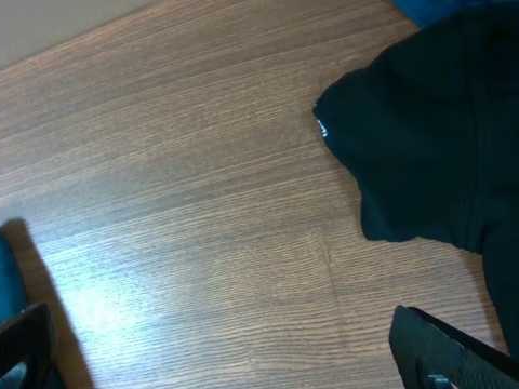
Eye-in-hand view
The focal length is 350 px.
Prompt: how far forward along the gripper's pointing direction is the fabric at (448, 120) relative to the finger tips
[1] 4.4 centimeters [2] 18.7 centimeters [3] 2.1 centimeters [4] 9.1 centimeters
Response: 2

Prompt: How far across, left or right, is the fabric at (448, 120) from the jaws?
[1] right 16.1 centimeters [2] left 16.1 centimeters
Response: 1

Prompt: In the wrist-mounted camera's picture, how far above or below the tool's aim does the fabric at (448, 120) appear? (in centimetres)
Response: up 1.3 centimeters

